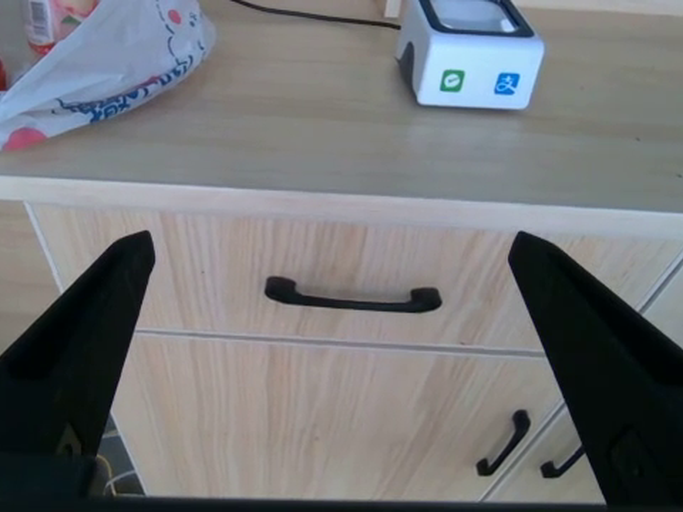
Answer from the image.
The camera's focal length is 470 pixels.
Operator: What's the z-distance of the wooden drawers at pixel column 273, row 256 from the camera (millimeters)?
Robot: 330 mm
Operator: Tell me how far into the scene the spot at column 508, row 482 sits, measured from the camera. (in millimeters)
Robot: 577 mm
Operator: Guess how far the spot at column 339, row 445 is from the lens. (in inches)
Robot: 20.2 in
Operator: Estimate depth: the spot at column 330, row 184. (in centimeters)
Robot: 30.3 cm
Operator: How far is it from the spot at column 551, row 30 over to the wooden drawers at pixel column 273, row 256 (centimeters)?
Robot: 50.4 cm
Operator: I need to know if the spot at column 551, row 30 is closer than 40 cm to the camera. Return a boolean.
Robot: false
